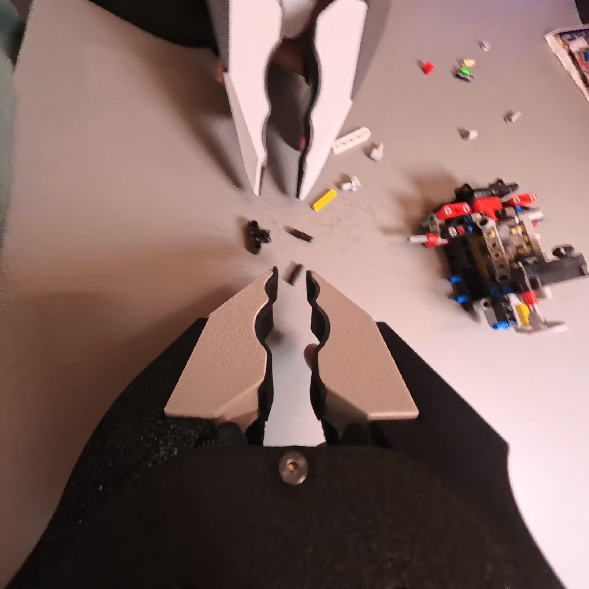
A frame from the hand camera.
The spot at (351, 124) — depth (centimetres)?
21.4
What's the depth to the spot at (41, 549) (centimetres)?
4.2
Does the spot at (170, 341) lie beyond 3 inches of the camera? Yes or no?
yes
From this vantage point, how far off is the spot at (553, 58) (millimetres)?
278
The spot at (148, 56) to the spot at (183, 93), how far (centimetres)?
4.1
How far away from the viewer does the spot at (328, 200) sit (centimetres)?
19.1
